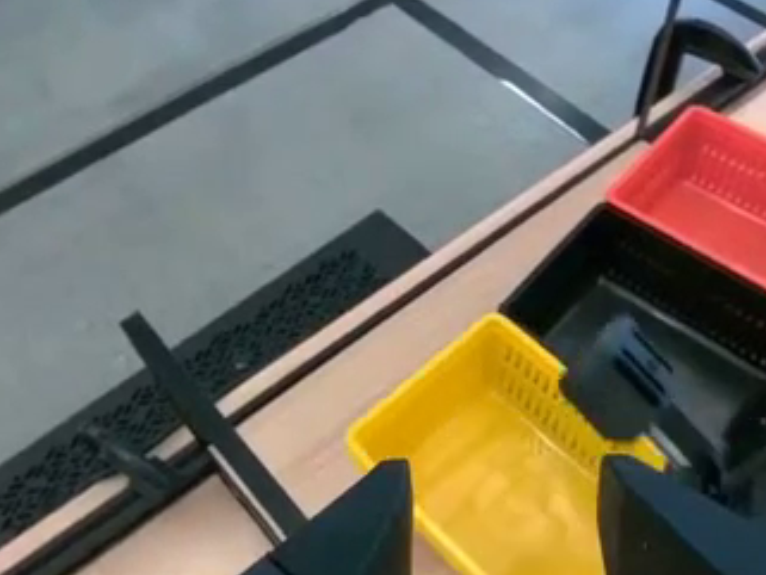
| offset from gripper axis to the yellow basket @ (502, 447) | 3.1cm to the right, then 15.7cm down |
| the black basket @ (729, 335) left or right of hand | right |
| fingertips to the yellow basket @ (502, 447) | 36.6cm |
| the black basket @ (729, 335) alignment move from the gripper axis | 17.7cm to the right, then 9.8cm down |
